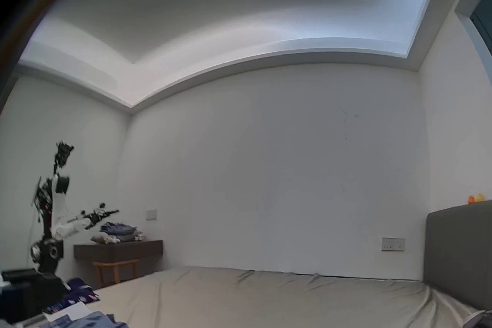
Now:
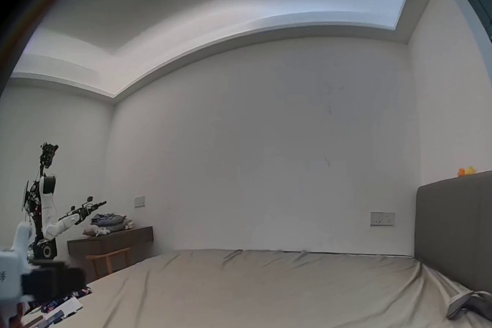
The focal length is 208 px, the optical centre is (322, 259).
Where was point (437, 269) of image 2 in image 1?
[447, 293]
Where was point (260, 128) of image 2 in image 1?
[277, 151]
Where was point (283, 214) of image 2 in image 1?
[297, 237]
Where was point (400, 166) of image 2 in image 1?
[410, 193]
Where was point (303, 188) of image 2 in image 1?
[317, 213]
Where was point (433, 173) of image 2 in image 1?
[442, 200]
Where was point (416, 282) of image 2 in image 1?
[429, 305]
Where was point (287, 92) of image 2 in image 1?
[304, 117]
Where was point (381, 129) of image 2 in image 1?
[392, 157]
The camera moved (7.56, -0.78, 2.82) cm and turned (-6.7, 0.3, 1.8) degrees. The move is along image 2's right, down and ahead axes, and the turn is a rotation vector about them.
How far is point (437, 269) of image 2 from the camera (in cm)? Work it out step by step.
Same point in image 1: (447, 293)
Lens distortion: too large to triangulate
Estimated depth ≈ 101.1 cm
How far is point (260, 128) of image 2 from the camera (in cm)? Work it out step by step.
Same point in image 1: (277, 151)
Lens distortion: too large to triangulate
Estimated depth ≈ 126.1 cm
